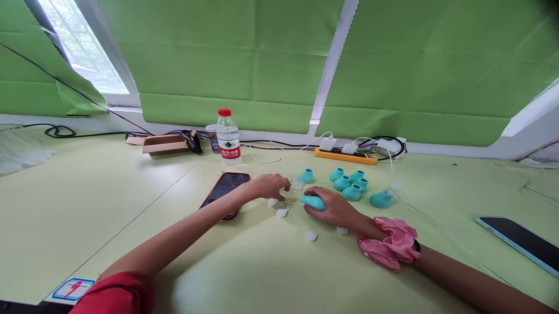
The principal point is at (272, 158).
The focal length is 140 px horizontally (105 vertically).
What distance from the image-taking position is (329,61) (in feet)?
1.454

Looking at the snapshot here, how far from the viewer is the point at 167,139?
0.556m

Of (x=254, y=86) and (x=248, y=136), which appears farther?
(x=248, y=136)

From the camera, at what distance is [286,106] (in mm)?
531

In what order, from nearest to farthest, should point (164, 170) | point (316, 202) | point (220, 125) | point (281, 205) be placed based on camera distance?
point (316, 202) < point (281, 205) < point (220, 125) < point (164, 170)

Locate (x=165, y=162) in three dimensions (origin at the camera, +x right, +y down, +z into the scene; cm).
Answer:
(-36.5, 2.0, 47.5)

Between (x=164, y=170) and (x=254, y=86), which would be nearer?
(x=164, y=170)

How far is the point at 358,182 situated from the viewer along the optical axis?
36.5cm

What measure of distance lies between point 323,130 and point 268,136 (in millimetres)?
231

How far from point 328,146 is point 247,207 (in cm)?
40.6

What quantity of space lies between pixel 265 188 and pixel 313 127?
0.442m

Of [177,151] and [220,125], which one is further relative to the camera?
[177,151]

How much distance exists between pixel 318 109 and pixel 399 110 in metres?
0.271

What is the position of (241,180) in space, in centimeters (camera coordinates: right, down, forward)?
(-8.5, 8.3, 38.5)

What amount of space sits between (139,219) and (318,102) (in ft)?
2.172

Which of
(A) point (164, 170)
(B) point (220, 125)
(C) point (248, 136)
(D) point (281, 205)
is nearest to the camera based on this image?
(D) point (281, 205)

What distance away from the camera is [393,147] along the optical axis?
0.530m

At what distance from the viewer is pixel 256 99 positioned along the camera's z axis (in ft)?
1.720

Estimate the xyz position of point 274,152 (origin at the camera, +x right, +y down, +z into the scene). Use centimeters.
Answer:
(0.9, -2.7, 54.9)

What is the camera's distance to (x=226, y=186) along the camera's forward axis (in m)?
0.360

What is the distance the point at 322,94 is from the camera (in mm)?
500

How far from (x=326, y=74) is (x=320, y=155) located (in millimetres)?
361

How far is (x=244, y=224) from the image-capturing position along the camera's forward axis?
0.274 meters
